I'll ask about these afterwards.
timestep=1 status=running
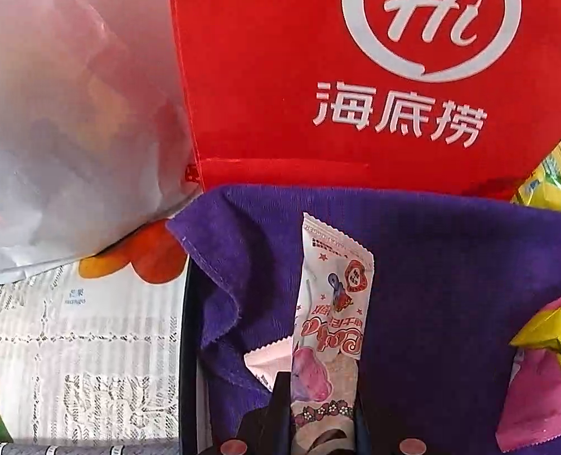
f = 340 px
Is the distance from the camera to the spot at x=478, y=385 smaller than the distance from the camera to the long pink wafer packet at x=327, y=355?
No

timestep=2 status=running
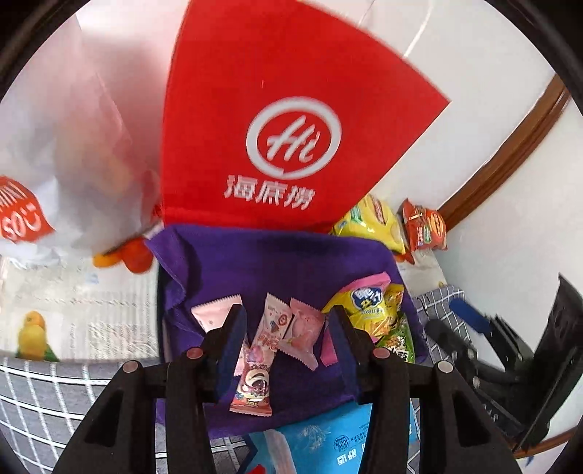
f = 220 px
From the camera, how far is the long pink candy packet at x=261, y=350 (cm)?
19.5 centimeters

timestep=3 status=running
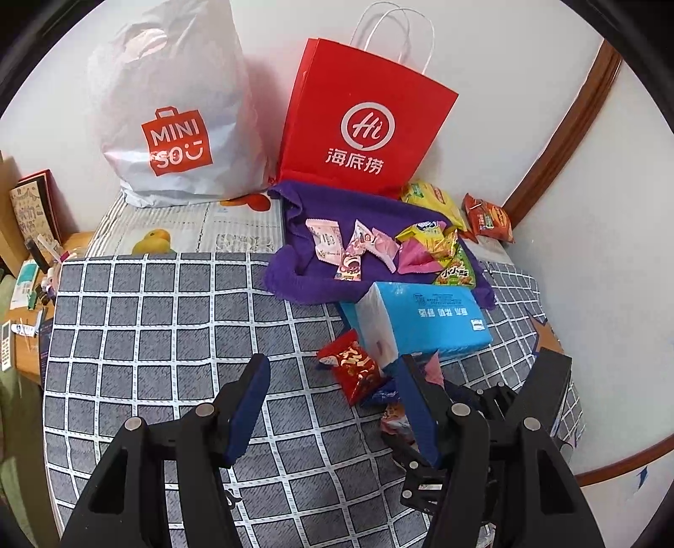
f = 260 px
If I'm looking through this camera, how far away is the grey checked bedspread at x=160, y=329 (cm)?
21.9 centimeters

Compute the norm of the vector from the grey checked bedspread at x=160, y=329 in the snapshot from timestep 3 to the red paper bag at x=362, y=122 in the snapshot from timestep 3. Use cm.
37.7 centimeters

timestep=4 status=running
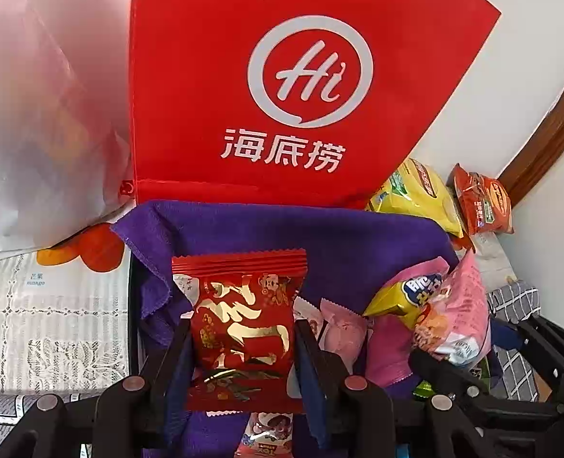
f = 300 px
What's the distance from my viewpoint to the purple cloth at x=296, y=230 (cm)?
26.6 centimeters

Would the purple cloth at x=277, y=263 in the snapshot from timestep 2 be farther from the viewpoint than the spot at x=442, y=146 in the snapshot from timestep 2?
No

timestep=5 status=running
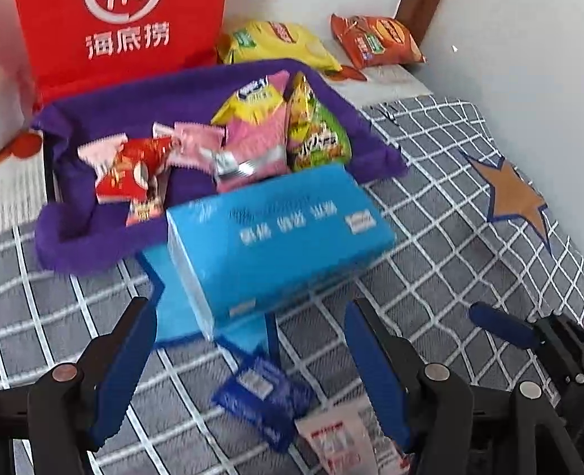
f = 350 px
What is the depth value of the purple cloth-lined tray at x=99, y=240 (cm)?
22.3 centimeters

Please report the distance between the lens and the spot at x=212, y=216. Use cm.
23.0 centimeters

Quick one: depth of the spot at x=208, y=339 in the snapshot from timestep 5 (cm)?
24.0 centimeters

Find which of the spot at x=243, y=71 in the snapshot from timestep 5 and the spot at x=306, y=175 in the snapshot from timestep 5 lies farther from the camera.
The spot at x=243, y=71 in the snapshot from timestep 5

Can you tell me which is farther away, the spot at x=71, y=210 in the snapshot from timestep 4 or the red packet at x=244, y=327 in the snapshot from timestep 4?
The spot at x=71, y=210 in the snapshot from timestep 4

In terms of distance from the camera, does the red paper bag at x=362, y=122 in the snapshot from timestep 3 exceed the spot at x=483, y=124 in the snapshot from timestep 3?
No

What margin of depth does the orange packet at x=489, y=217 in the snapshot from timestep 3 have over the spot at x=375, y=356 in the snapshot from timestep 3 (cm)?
30.9 centimeters

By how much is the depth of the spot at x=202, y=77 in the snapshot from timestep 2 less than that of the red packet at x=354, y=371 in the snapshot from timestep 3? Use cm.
12.9 centimeters

